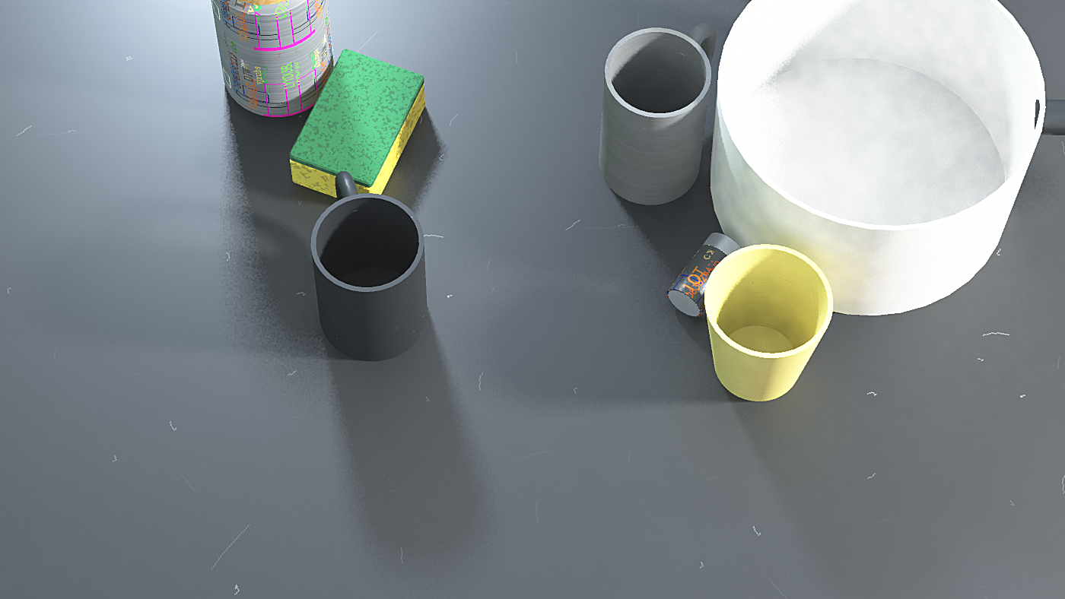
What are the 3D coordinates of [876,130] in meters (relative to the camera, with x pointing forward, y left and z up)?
(1.793, -0.225, 0.111)

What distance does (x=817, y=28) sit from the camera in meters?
1.782

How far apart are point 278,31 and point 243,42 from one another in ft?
0.092

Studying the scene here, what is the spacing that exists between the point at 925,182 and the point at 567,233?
0.771ft

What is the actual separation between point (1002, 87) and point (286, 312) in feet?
1.565

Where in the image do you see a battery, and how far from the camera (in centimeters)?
[699,274], 171.6 centimeters

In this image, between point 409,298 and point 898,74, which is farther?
point 898,74

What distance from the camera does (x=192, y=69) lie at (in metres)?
1.813

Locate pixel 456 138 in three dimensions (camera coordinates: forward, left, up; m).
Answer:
(1.791, 0.049, 0.105)

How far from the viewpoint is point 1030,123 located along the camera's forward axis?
1.701m

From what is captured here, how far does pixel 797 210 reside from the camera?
5.391ft

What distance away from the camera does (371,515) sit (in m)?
1.665

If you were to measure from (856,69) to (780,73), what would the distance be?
5.1cm

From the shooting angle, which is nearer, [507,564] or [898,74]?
[507,564]

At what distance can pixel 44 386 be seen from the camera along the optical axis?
1.703 meters

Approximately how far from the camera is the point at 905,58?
1809 mm

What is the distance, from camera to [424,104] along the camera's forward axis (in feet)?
5.892
